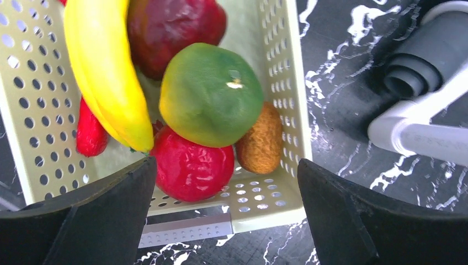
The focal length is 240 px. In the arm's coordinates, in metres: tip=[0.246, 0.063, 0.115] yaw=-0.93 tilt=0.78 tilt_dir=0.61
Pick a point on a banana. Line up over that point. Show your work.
Banana: at (95, 19)
Spot straight below the gripper: (225, 151)
Offset right in the picture: about -0.083 m
Offset up in the picture: about 0.091 m
Picture right, in the arm's axes = (cos(yaw), sin(yaw)) = (cos(-0.93), sin(-0.93)) = (0.598, -0.802)
Picture up, in the arm's axes = (-sin(yaw), cos(yaw)) = (0.802, 0.598)
Move = offset right * picture right + offset up * picture up = -0.083 * (0.598, -0.802) + 0.091 * (0.802, 0.598) = (0.023, 0.121) m
Goal = tip + move = (0.246, 0.063) + (0.023, 0.121) = (0.269, 0.184) m
Distance to move = sqrt(0.023^2 + 0.121^2) = 0.123 m
Lined up before the move (within 0.02 m)? 0.123 >= 0.02, so no
